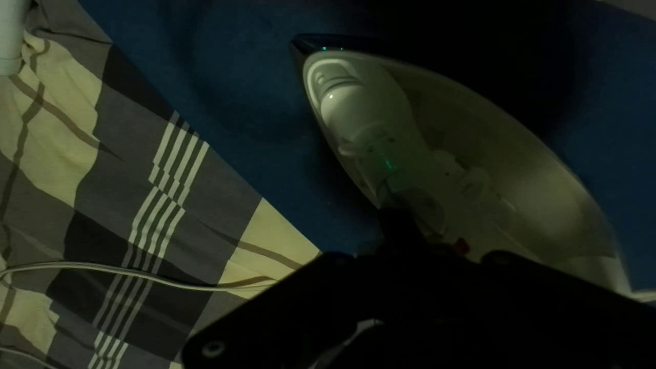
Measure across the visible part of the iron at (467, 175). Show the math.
Actual size ≈ 23.1 cm
Opposite edges: (302, 72), (627, 275)
Apparent size = √((627 - 302)² + (275 - 72)²) = 383 px
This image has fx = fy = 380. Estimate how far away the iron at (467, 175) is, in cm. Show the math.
Distance = focal length × actual size / apparent size = 380 × 23.1 / 383 = 22.9 cm
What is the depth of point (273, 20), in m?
0.258
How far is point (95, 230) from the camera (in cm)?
38.2
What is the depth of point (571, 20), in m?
0.240
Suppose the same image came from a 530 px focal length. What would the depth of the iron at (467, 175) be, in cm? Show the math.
Distance = focal length × actual size / apparent size = 530 × 23.1 / 383 = 32.0 cm
